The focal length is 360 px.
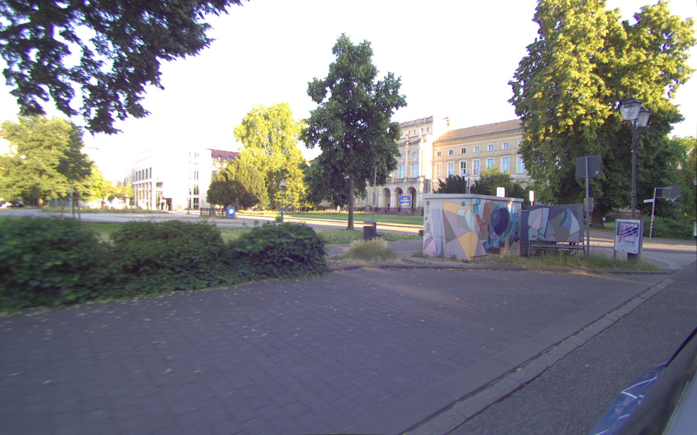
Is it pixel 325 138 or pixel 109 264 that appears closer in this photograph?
pixel 109 264

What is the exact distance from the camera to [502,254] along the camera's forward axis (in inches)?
403

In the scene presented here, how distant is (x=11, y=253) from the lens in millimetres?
4500

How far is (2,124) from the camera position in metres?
64.8

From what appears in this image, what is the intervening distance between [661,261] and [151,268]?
1375 cm

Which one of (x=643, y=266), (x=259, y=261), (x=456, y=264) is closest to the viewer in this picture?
(x=259, y=261)

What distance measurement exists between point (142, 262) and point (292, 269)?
8.66 feet

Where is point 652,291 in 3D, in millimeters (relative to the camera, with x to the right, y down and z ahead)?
(5940, 1448, 6935)

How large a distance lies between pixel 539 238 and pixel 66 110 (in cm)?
1427

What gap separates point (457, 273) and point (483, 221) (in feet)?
7.73

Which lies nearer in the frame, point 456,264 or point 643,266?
point 456,264

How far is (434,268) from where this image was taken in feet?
27.4

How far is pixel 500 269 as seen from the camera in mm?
8491

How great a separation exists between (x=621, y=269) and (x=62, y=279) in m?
11.3

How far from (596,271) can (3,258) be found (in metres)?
11.1

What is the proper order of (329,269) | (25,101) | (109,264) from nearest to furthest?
(109,264) → (329,269) → (25,101)

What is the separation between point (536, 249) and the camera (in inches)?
383

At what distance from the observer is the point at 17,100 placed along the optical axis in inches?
383

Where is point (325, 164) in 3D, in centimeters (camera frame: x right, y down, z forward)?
(-92, -232, 1780)

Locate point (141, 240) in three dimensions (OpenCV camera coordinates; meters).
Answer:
(-3.27, 0.43, 5.81)

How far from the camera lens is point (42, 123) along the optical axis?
65498mm

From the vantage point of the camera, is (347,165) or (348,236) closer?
(348,236)

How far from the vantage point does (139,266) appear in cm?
566
